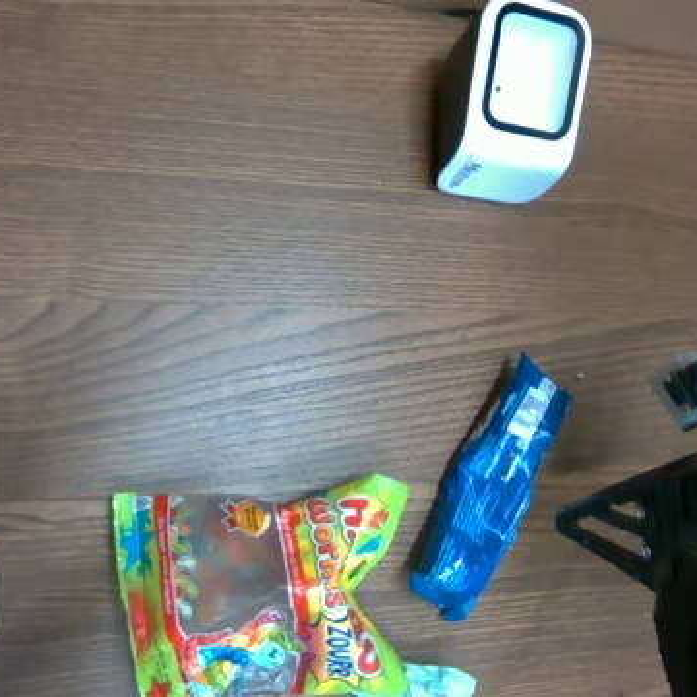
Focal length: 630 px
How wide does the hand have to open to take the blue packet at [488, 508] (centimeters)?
6.0
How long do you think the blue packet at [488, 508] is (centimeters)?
17.6
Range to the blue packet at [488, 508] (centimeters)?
41.3
